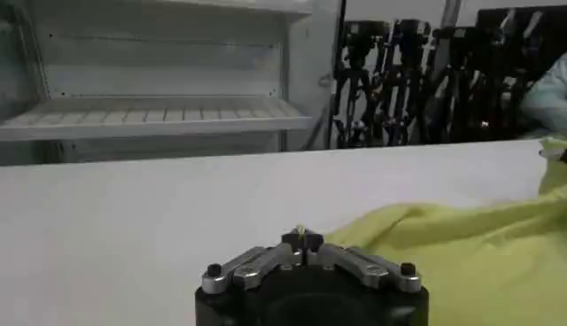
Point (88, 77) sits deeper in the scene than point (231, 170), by 62.1 centimetres.
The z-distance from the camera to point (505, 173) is 50.1 centimetres.
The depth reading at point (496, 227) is 29.2 centimetres.
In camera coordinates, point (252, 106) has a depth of 111.1 centimetres.
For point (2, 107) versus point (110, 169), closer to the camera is point (110, 169).
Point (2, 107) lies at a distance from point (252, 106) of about 75.0 centimetres.
